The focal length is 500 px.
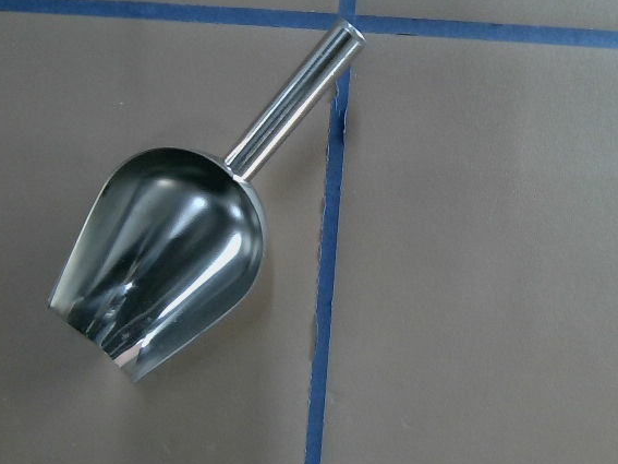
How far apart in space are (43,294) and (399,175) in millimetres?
236

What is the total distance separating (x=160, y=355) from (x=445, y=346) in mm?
172

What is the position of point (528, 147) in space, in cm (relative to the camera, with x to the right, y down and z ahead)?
(13.2, -5.1, 30.1)

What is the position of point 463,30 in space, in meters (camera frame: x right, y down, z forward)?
(0.093, -0.121, 0.300)

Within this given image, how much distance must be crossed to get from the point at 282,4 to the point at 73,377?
0.873 feet

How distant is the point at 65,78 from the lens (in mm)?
316

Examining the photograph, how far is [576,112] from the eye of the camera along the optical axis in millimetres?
299

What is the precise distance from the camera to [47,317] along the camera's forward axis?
1.061ft

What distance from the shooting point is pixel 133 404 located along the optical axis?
1.058ft

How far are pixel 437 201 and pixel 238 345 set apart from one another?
6.01 inches

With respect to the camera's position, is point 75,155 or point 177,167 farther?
point 75,155

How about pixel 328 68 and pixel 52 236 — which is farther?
pixel 52 236

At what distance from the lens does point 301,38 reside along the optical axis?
12.05 inches

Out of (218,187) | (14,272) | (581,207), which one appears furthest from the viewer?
(14,272)

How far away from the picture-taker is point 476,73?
0.301 m

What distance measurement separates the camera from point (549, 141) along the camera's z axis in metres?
0.300

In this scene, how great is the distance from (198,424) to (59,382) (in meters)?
0.093

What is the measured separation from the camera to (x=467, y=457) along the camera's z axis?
31.2cm

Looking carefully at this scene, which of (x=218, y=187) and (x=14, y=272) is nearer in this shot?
(x=218, y=187)

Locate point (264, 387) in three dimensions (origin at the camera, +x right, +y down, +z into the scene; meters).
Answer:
(-0.028, 0.098, 0.317)

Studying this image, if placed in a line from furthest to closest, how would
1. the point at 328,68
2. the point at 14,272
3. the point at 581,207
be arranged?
1. the point at 14,272
2. the point at 581,207
3. the point at 328,68

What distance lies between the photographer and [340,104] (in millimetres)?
306

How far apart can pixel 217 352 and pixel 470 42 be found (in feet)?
0.802
